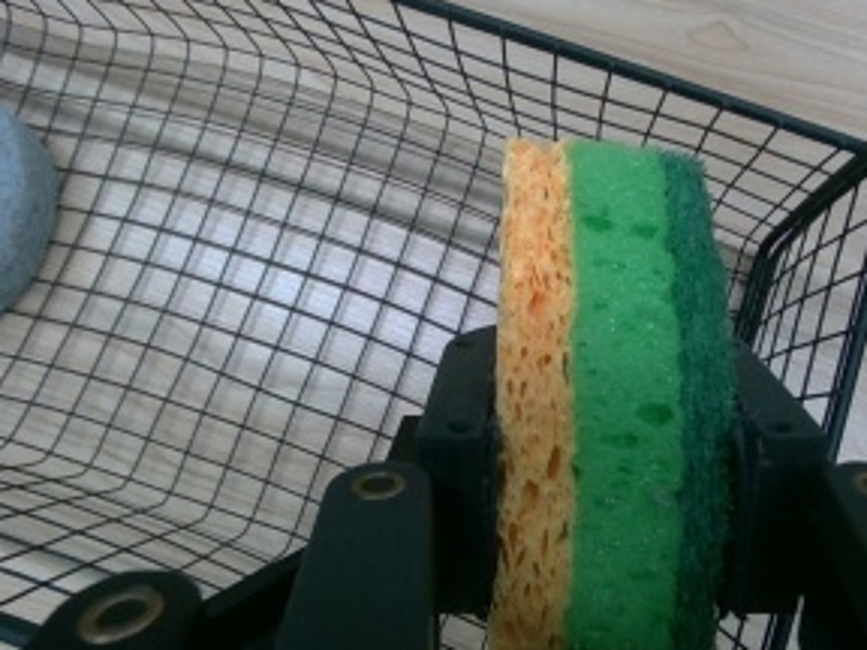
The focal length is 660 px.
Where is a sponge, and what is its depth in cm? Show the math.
Location: (615, 428)
Edges: (496, 416), (734, 424)
Size in the image = √((734 - 496)² + (424 - 416)²) = 238 px
Real size ≈ 2.9 cm
Distance = focal length × real size / size in the image = 660 × 2.9 / 238 = 8.0 cm
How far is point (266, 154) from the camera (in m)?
0.21
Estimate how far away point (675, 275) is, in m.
0.08
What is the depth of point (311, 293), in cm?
20.6
